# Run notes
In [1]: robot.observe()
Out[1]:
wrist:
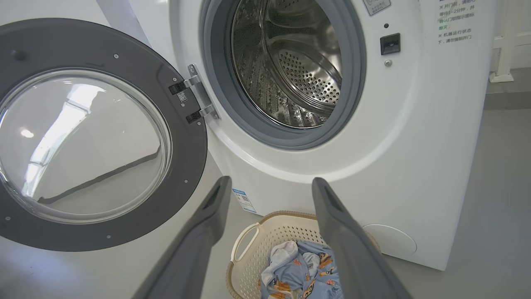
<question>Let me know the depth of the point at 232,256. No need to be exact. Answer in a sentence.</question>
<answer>The camera depth at the point at 232,256 is 437 millimetres.</answer>
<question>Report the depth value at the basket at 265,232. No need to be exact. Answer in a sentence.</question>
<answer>The basket at 265,232 has a depth from the camera of 508 millimetres.</answer>
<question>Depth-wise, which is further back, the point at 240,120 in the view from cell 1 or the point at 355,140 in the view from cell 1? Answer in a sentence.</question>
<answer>Of the point at 240,120 in the view from cell 1 and the point at 355,140 in the view from cell 1, the one farther from the camera is the point at 240,120 in the view from cell 1.</answer>
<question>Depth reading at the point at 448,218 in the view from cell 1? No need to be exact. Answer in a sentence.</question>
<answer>The photo places the point at 448,218 in the view from cell 1 at a depth of 305 millimetres.</answer>
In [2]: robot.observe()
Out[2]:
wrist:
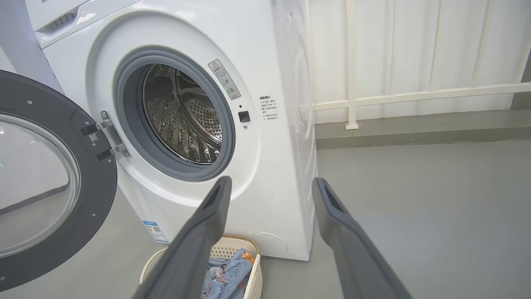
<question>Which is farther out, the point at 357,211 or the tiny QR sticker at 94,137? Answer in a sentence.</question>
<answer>Checking the point at 357,211 against the tiny QR sticker at 94,137, the farther from the camera turns out to be the point at 357,211.</answer>
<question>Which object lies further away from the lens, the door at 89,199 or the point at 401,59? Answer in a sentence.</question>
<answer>Out of the door at 89,199 and the point at 401,59, the one further from the camera is the point at 401,59.</answer>
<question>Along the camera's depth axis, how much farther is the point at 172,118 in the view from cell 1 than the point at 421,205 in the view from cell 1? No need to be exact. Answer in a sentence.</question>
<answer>The camera's distance to the point at 172,118 in the view from cell 1 is greater than its distance to the point at 421,205 in the view from cell 1 by 117 millimetres.</answer>
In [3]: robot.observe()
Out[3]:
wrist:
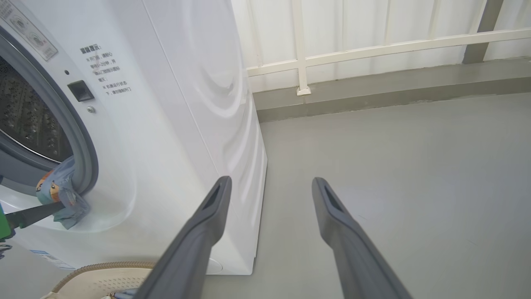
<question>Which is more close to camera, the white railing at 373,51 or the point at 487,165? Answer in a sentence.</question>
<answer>Between the white railing at 373,51 and the point at 487,165, the one that comes first in depth is the point at 487,165.</answer>
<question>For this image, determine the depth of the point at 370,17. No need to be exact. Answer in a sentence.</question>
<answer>The camera sees the point at 370,17 at a depth of 819 millimetres.</answer>
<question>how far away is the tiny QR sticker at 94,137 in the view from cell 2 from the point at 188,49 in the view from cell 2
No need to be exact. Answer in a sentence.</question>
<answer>The point at 188,49 in the view from cell 2 and the tiny QR sticker at 94,137 in the view from cell 2 are 339 millimetres apart.</answer>
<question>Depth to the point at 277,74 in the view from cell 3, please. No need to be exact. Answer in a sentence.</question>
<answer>The point at 277,74 in the view from cell 3 is at a depth of 1018 millimetres.</answer>
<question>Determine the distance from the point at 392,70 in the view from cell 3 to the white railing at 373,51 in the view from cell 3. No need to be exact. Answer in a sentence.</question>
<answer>The straight-line distance between the point at 392,70 in the view from cell 3 and the white railing at 373,51 in the view from cell 3 is 232 millimetres.</answer>
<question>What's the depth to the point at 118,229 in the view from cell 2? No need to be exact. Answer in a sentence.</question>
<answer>Relative to the camera, the point at 118,229 in the view from cell 2 sits at a depth of 880 millimetres.</answer>
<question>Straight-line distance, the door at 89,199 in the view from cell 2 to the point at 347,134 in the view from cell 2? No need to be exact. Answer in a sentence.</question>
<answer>The direct distance between the door at 89,199 in the view from cell 2 and the point at 347,134 in the view from cell 2 works out to 1091 millimetres.</answer>
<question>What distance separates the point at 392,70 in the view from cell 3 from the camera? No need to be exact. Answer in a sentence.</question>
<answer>By my estimate, the point at 392,70 in the view from cell 3 is 1014 millimetres from the camera.</answer>
